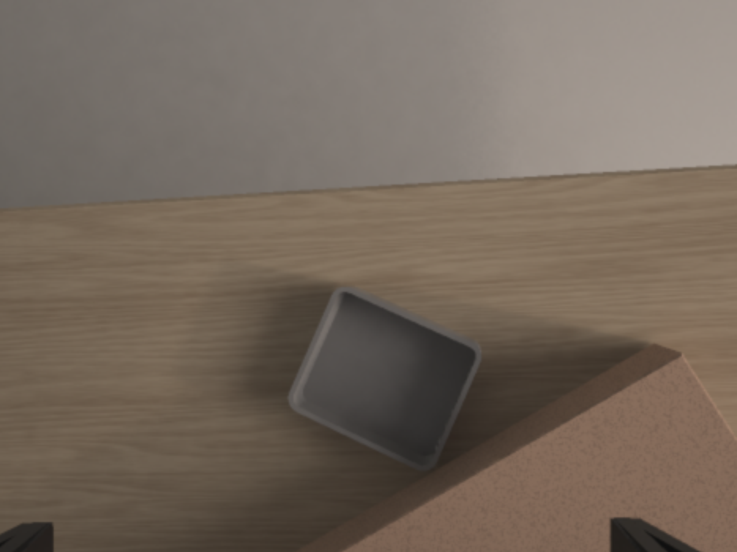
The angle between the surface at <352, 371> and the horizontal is 0°.
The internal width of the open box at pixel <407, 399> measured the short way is 5 cm.
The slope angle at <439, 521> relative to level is 0°.
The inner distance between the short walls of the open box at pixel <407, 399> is 6 cm.
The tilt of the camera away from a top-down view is 8°.
